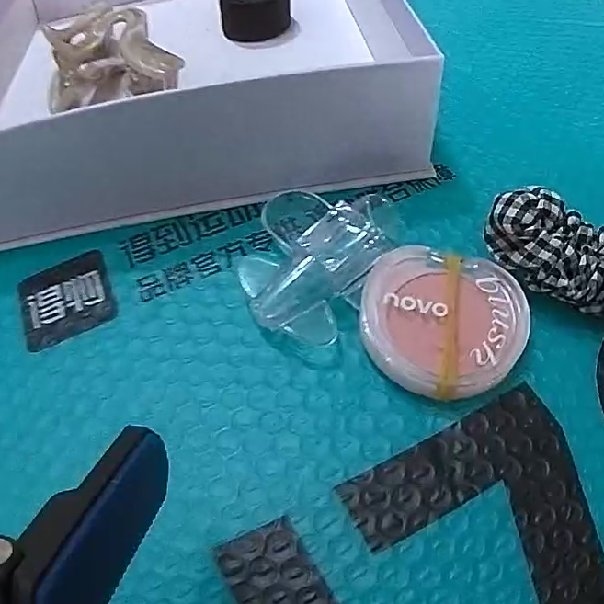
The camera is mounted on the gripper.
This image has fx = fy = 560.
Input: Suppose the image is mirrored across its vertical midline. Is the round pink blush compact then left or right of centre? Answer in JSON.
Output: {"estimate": "left"}
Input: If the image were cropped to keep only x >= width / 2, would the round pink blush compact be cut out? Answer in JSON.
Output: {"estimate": "no"}
